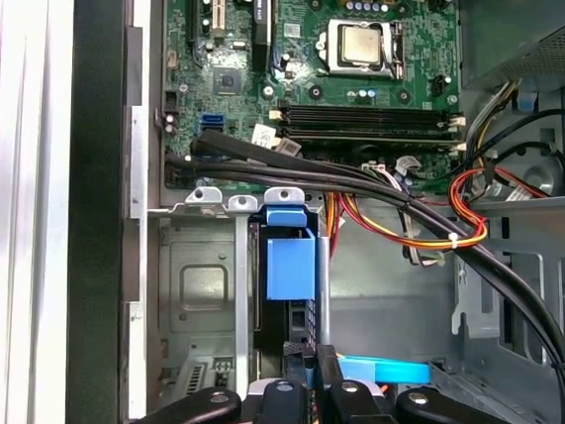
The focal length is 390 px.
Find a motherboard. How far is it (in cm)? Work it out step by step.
Pixel: (318, 61)
Edge pixels: (164, 77), (457, 77)
Size in the image = 457 - 164 = 293 px
Physical size ~ 24.5 cm
Distance = focal length * physical size / size in the image = 390 * 24.5 / 293 = 32.6 cm
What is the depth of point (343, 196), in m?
0.260
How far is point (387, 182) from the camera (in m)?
0.285
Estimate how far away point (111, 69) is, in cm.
14.7
